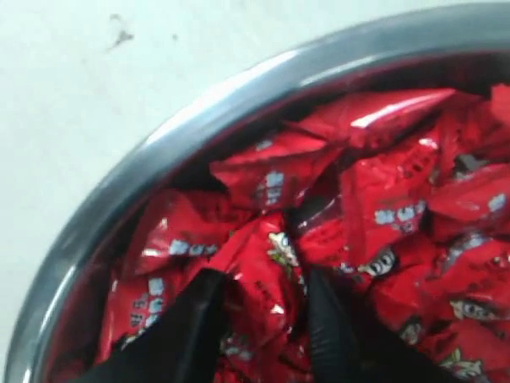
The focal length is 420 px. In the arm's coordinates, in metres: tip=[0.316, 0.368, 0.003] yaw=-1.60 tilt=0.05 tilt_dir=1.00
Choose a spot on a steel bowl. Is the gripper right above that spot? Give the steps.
Steel bowl: pixel (474, 46)
Going straight down, the gripper lands at: (266, 296)
Gap right in the picture ≈ 0.040 m
Gap up in the picture ≈ 0.069 m
Picture right, in the arm's axes = (cos(yaw), sin(yaw)) = (cos(-1.60), sin(-1.60)) = (-0.029, -1.000)
Picture up, in the arm's axes = (-sin(yaw), cos(yaw)) = (1.000, -0.029)
Move = gap right × picture right + gap up × picture up = 0.040 × (-0.029, -1.000) + 0.069 × (1.000, -0.029) = (0.068, -0.042) m
Goal = tip + move = (0.316, 0.368) + (0.068, -0.042) = (0.384, 0.326) m
Length of the move = √(0.068² + (-0.042)²) = 0.080 m
Lined up (within 0.02 m)? 0.080 ≥ 0.02, so no
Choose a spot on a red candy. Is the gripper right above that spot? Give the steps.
Red candy: pixel (182, 223)
Going straight down, the gripper lands at: (266, 296)
Gap right in the picture ≈ -0.022 m
Gap up in the picture ≈ 0.025 m
Picture right, in the arm's axes = (cos(yaw), sin(yaw)) = (cos(-1.60), sin(-1.60)) = (-0.029, -1.000)
Picture up, in the arm's axes = (-sin(yaw), cos(yaw)) = (1.000, -0.029)
Move = gap right × picture right + gap up × picture up = -0.022 × (-0.029, -1.000) + 0.025 × (1.000, -0.029) = (0.026, 0.021) m
Goal = tip + move = (0.316, 0.368) + (0.026, 0.021) = (0.342, 0.389) m
Length of the move = √(0.026² + 0.021²) = 0.033 m
Lined up (within 0.02 m)? 0.033 ≥ 0.02, so no
